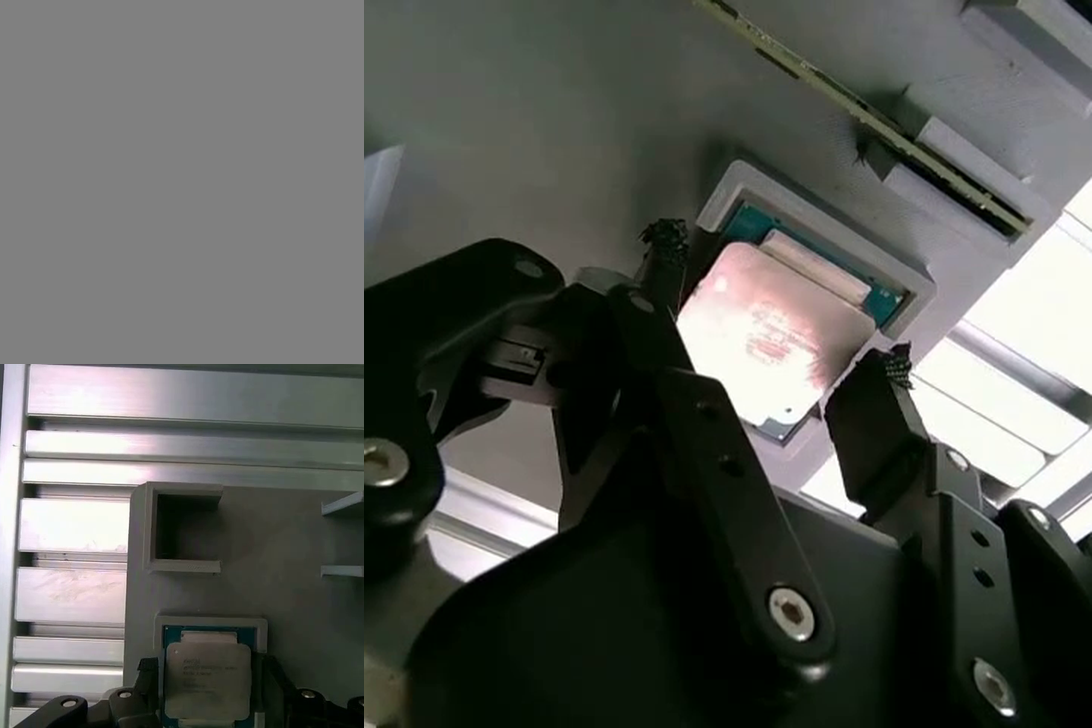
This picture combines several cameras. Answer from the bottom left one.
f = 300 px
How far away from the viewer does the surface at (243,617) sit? It's about 164 mm away.
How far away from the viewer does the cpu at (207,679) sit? It's about 145 mm away.
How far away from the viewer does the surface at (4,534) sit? It's about 176 mm away.
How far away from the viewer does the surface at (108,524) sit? It's about 175 mm away.
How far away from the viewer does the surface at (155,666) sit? It's about 141 mm away.
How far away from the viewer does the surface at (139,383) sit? It's about 178 mm away.
